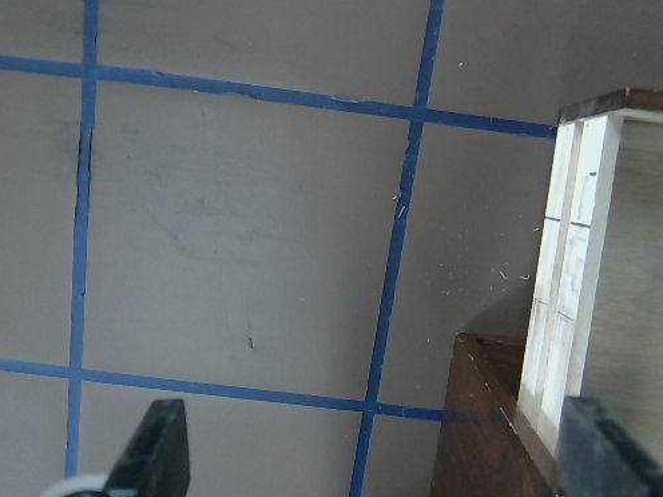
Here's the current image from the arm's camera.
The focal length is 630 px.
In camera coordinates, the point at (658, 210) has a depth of 36cm.
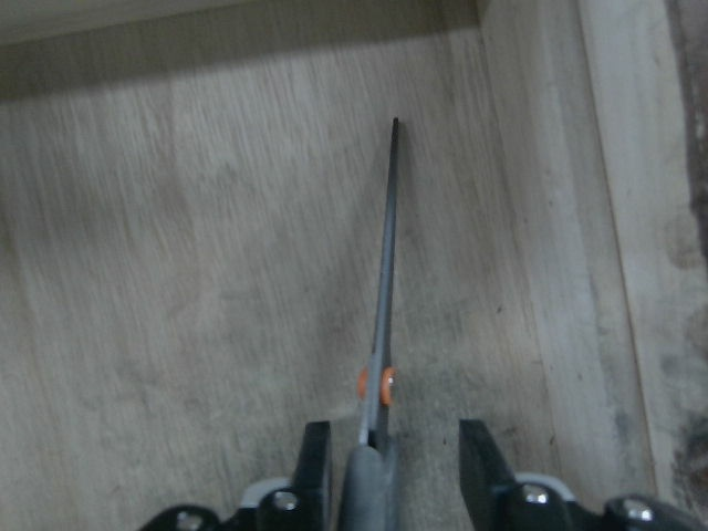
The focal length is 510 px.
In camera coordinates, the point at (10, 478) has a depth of 16cm.
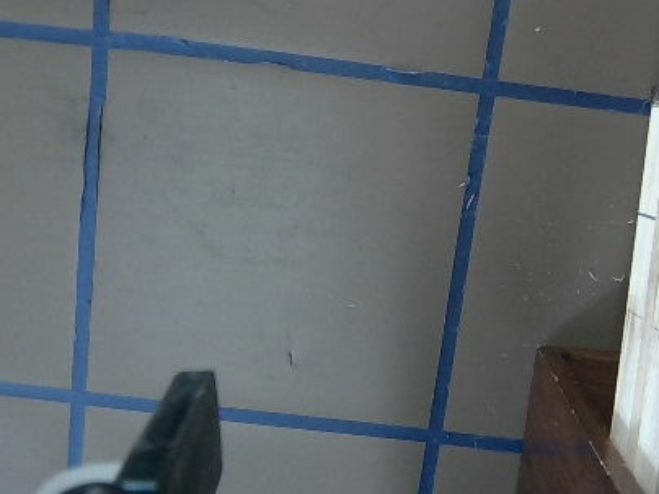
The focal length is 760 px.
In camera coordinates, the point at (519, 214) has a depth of 48cm.
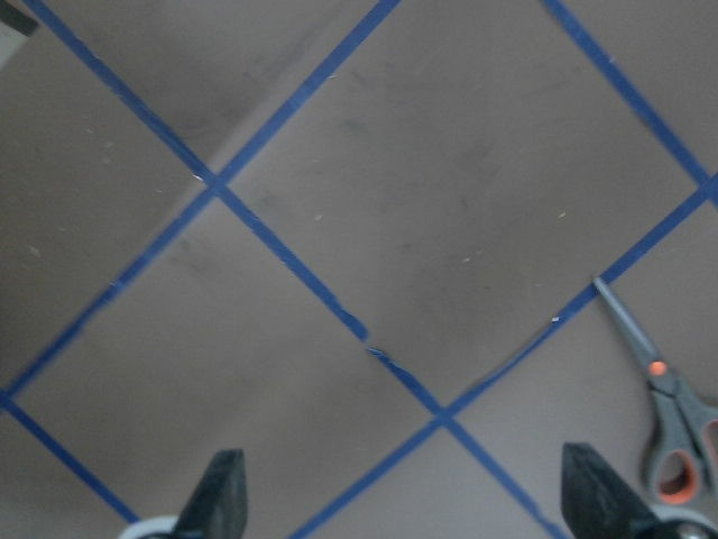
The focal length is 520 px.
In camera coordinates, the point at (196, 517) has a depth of 11cm.
